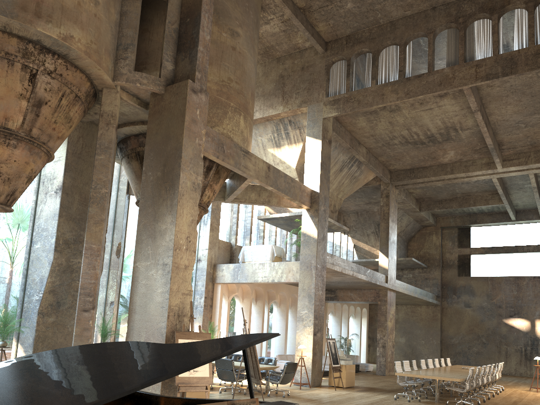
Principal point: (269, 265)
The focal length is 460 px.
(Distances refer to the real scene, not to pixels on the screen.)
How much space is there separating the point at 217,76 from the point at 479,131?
10484 millimetres

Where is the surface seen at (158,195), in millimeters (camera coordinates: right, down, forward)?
(-2202, -1367, 9148)

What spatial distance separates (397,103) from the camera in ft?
50.3

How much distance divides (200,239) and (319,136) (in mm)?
5856

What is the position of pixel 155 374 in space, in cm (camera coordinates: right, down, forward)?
(-44, 42, 177)

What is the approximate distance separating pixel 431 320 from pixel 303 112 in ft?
56.9

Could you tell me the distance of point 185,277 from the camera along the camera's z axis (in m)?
8.94

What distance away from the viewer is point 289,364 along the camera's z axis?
11.7 metres

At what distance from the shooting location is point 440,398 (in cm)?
1337

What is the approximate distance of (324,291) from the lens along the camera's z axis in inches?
598

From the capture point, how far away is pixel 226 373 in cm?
1169

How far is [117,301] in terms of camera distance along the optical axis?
14.4m

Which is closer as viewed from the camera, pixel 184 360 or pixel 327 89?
pixel 184 360

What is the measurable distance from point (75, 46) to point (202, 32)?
104 inches

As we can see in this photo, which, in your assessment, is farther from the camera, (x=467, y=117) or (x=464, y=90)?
(x=467, y=117)

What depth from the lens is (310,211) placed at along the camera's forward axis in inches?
598

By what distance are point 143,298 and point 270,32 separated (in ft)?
36.2

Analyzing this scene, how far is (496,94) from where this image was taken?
14.5 m

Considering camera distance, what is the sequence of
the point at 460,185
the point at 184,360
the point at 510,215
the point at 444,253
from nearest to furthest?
the point at 184,360 → the point at 460,185 → the point at 510,215 → the point at 444,253

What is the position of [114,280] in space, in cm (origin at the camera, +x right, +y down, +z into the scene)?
(-477, 48, 1418)

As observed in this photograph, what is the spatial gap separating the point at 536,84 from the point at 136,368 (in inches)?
617

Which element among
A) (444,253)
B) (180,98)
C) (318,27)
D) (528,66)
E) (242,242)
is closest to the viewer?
(180,98)

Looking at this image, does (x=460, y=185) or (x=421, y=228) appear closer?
(x=460, y=185)
